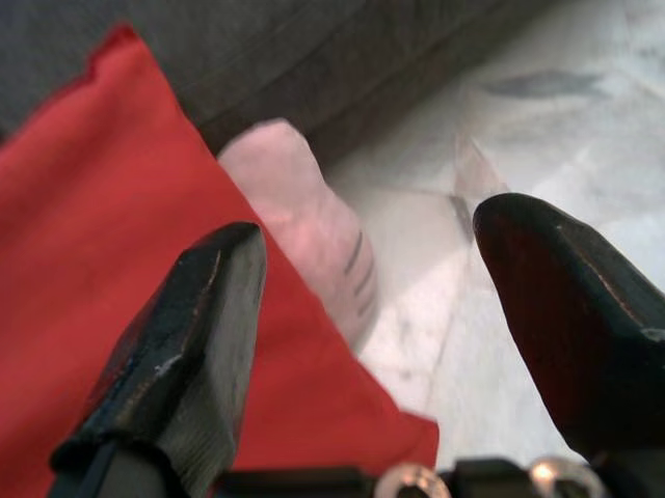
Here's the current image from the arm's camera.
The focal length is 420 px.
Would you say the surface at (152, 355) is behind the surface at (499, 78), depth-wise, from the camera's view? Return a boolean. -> false
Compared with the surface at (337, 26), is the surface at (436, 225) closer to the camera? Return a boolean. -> false
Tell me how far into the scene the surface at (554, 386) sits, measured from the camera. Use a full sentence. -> The surface at (554, 386) lies at roughly 7.4 cm from the camera.
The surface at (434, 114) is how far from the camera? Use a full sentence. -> The distance between the lens and the surface at (434, 114) is 82.5 cm.
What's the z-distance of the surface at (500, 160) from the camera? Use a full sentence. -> Relative to the camera, the surface at (500, 160) sits at a depth of 75.1 cm.
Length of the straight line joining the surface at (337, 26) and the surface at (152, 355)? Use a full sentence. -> From the surface at (337, 26) to the surface at (152, 355) it is 47.2 cm.
